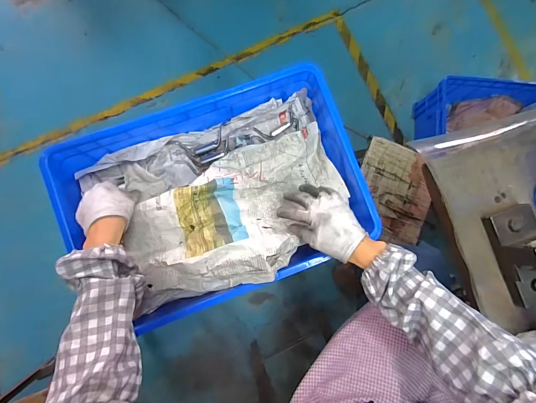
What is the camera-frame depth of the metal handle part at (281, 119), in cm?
64.6
